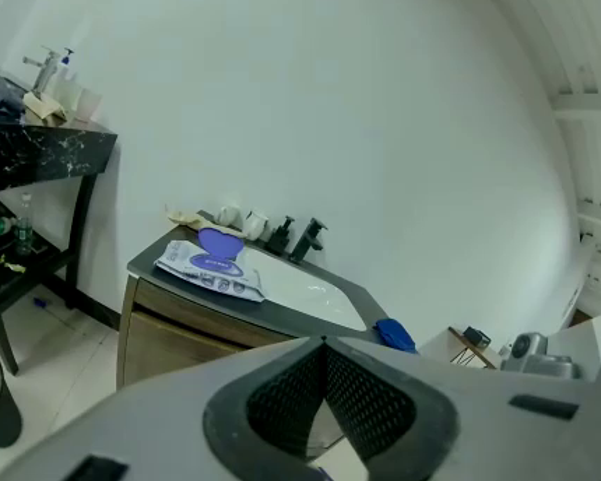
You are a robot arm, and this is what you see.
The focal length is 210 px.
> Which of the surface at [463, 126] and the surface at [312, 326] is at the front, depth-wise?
the surface at [312, 326]
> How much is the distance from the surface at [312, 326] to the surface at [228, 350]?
7.5 in or so.
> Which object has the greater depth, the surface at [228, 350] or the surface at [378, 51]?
The surface at [378, 51] is farther.
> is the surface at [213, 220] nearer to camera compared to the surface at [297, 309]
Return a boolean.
False
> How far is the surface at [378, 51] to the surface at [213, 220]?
Approximately 36.2 in.
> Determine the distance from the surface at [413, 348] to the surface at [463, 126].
Best guess: 41.1 in.
